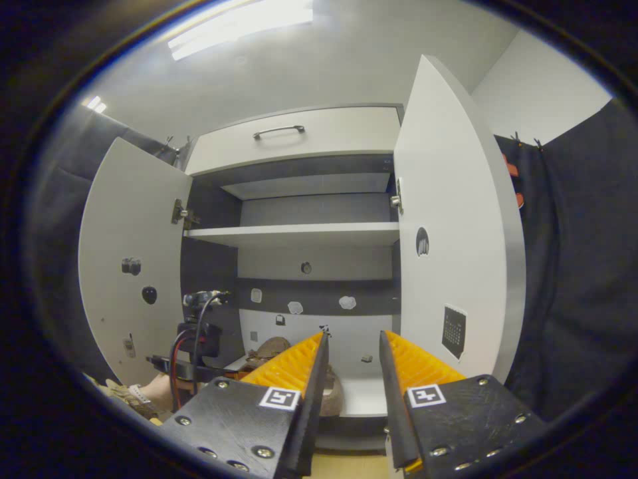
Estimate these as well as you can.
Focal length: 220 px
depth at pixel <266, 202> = 71.2 cm
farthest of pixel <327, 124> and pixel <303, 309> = pixel <303, 309>
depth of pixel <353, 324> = 58.0 cm
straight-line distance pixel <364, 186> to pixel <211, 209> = 44.7 cm
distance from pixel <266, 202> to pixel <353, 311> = 48.7 cm
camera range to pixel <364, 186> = 58.8 cm
